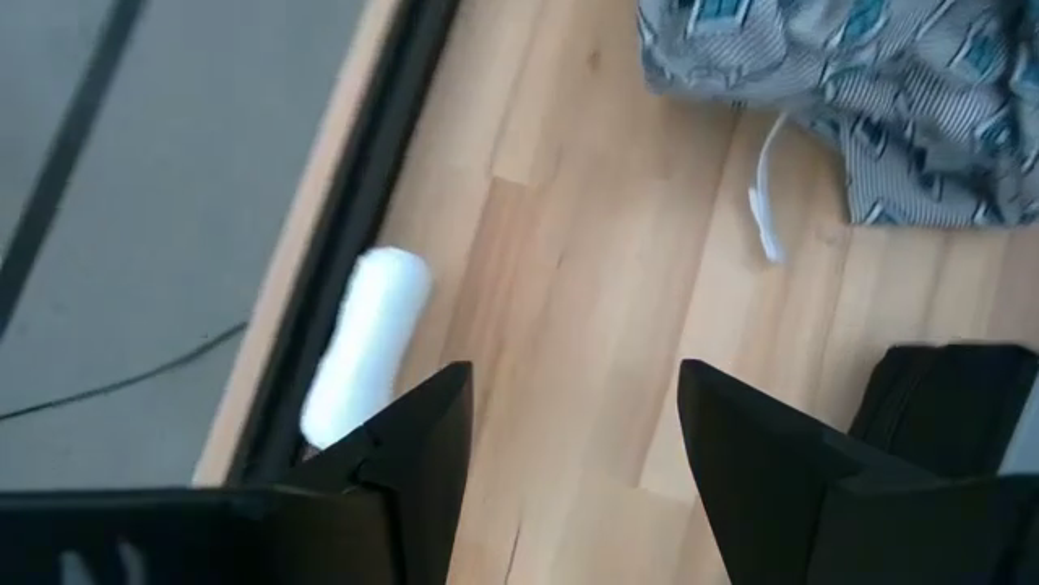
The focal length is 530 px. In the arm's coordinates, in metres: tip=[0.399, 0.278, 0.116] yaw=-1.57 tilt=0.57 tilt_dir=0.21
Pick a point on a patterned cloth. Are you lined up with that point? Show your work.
Patterned cloth: at (903, 75)
Spot straight below the gripper: (585, 398)
Offset right in the image ≈ 0.100 m
Offset up in the image ≈ 0.094 m
Image right, in the arm's axes = (cos(yaw), sin(yaw)) = (cos(-1.57), sin(-1.57)) = (0.001, -1.000)
Image up, in the arm's axes = (-sin(yaw), cos(yaw)) = (1.000, 0.001)
Move = offset right × image right + offset up × image up = 0.100 × (0.001, -1.000) + 0.094 × (1.000, 0.001) = (0.094, -0.100) m
New position = tip + move = (0.399, 0.278) + (0.094, -0.100) = (0.493, 0.178) m
Distance to move = √(0.094² + (-0.100)²) = 0.137 m
Lined up (within 0.02 m)? 0.137 ≥ 0.02, so no
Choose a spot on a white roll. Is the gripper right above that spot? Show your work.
White roll: at (392, 281)
Spot straight below the gripper: (585, 398)
Offset right in the image ≈ -0.069 m
Offset up in the image ≈ 0.042 m
Image right, in the arm's axes = (cos(yaw), sin(yaw)) = (cos(-1.57), sin(-1.57)) = (0.001, -1.000)
Image up, in the arm's axes = (-sin(yaw), cos(yaw)) = (1.000, 0.001)
Move = offset right × image right + offset up × image up = -0.069 × (0.001, -1.000) + 0.042 × (1.000, 0.001) = (0.042, 0.069) m
New position = tip + move = (0.399, 0.278) + (0.042, 0.069) = (0.441, 0.347) m
Distance to move = √(0.042² + 0.069²) = 0.081 m
Lined up (within 0.02 m)? 0.081 ≥ 0.02, so no
